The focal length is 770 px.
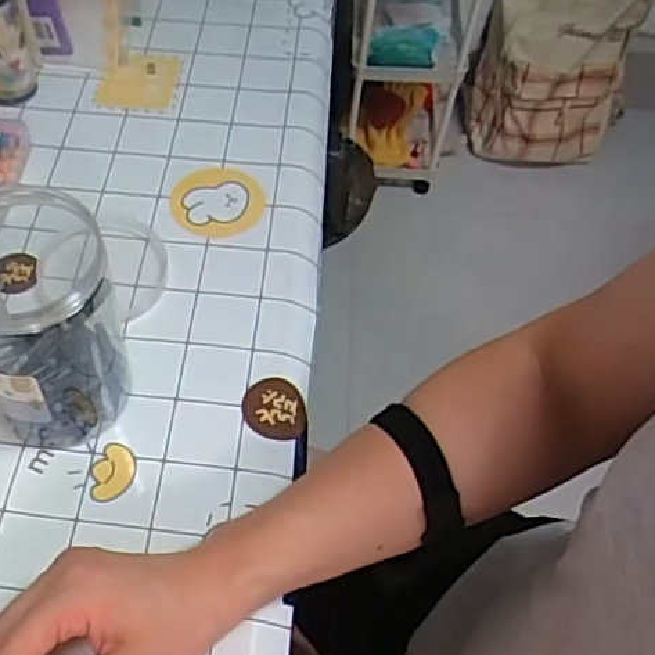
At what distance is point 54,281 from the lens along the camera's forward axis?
59.8 centimetres

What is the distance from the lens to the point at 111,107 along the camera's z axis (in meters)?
0.726

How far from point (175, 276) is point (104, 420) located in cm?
14.1

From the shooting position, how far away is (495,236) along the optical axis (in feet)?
6.063

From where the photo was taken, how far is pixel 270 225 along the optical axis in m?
0.658

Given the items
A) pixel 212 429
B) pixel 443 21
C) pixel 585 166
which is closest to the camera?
pixel 212 429

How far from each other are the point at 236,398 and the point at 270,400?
0.98 inches

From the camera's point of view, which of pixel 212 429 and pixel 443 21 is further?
pixel 443 21

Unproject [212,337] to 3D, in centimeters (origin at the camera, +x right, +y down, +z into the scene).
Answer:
(-8.9, 0.8, 58.1)

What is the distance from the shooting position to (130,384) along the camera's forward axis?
546 millimetres

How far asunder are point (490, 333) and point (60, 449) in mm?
1384

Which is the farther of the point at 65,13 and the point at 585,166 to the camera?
the point at 585,166

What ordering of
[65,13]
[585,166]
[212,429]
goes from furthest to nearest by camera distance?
[585,166], [65,13], [212,429]

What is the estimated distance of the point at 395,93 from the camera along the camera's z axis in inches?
69.23

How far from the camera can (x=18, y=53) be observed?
69.0 cm

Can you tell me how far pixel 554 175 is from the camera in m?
1.905

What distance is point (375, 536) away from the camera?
1.468ft

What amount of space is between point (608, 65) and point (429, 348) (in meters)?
0.719

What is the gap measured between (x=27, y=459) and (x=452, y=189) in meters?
1.492

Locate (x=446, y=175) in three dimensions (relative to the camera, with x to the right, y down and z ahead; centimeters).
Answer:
(26.2, -34.6, 185.9)

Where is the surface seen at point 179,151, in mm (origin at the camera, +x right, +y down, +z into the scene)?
(-138, -160, 706)

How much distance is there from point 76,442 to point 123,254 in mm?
176

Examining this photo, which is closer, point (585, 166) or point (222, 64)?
point (222, 64)
